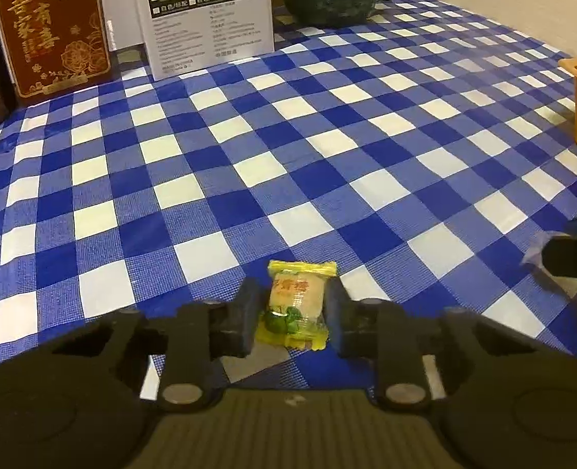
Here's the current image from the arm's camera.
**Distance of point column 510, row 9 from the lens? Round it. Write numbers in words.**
Eighteen inches.

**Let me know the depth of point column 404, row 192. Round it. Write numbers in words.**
Nine inches.

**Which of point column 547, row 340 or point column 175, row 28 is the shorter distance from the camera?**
Point column 547, row 340.

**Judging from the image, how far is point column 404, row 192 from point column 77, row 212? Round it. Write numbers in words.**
Eight inches.

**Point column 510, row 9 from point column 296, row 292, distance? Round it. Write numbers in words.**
Twenty-four inches.

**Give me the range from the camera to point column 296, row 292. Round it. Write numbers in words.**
Six inches.

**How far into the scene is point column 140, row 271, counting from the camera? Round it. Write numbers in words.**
Seven inches.

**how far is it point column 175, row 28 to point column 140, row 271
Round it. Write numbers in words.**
Ten inches.

